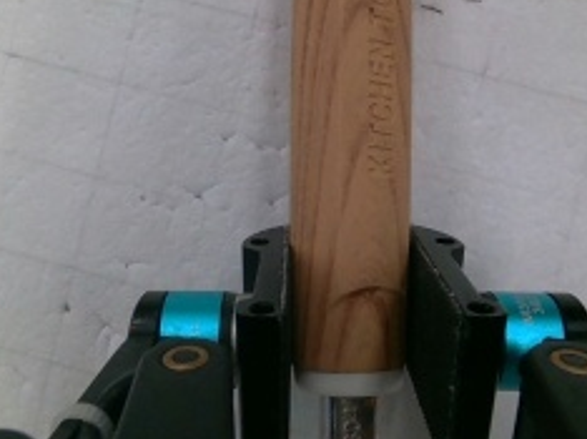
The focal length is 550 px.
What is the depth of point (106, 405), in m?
0.067
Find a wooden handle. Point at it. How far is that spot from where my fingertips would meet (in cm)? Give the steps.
Where the fingertips would meet: pixel (342, 284), depth ≈ 11.4 cm
Wooden handle: pixel (352, 159), depth ≈ 8.0 cm
Ahead = object depth − fingertip depth = 8.0 − 11.4 = -3.4 cm
Right of the fingertips ≈ -0.1 cm
Down from the fingertips ≈ -2.1 cm
Total distance = √(ahead² + right² + down²) = √((-3.4)² + (-0.1)² + (-2.1)²) = 4.0 cm
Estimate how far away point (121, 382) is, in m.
0.069
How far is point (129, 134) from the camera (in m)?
0.110
